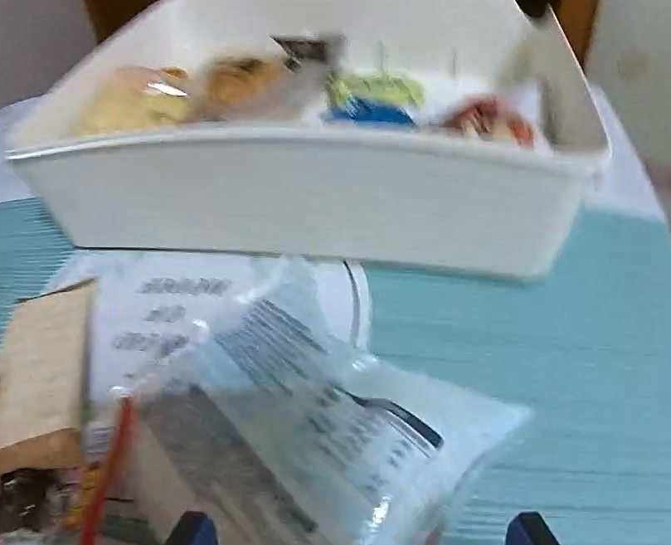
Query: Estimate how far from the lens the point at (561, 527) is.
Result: That's 16.9 centimeters.
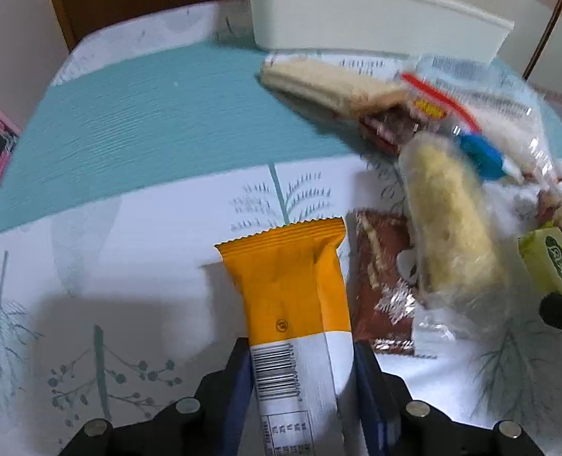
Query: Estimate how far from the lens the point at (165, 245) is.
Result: That's 17.0 centimeters.
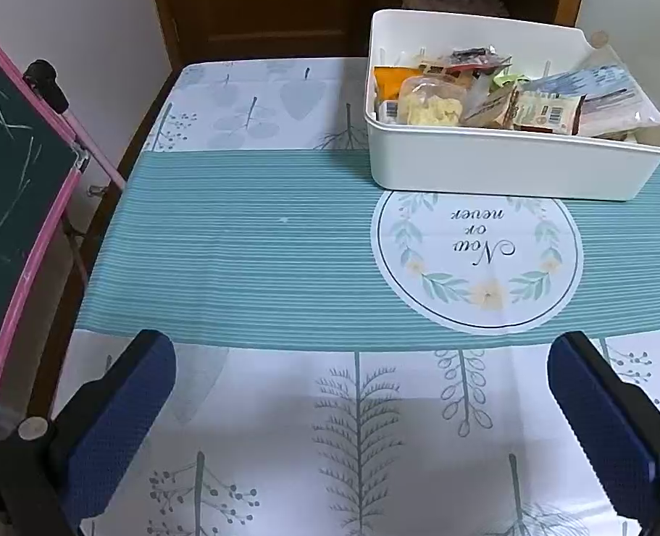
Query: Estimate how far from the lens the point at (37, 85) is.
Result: That's 56.5 centimeters.
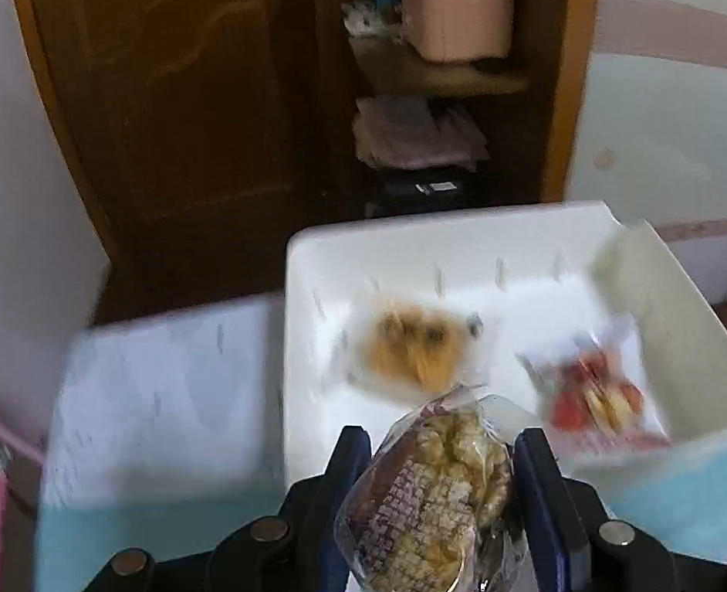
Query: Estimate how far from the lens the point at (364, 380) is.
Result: That's 37.3 centimeters.
